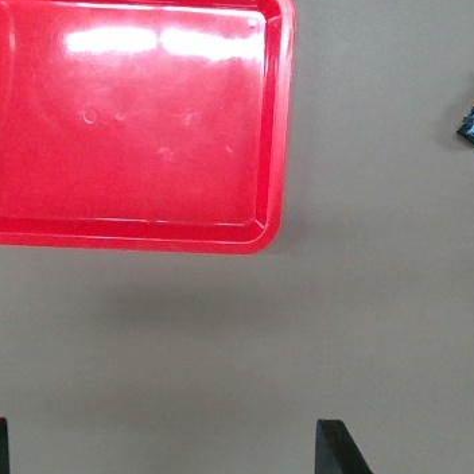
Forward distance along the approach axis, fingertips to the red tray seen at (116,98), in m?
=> About 0.377 m, forward only.
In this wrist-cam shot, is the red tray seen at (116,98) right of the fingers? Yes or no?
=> No.
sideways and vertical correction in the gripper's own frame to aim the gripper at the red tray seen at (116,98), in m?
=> Go 0.071 m to the left and 0.165 m up.
